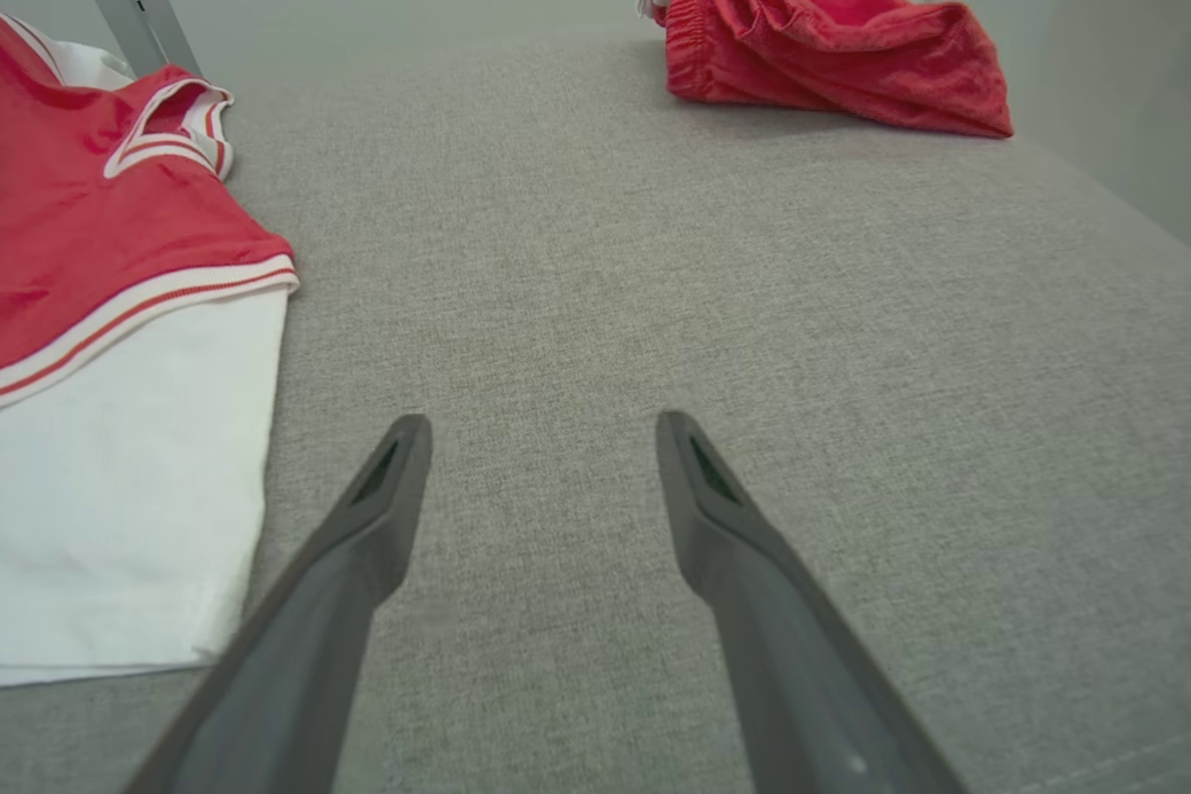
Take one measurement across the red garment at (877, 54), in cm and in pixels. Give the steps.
True span ≈ 15.1 cm
Opposite edges: (665, 27), (1000, 70)
Span in pixels = √((1000 − 665)² + (70 − 27)²) = 338 px
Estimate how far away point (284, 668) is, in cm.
6.3
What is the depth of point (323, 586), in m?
0.072
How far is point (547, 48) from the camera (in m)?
0.361
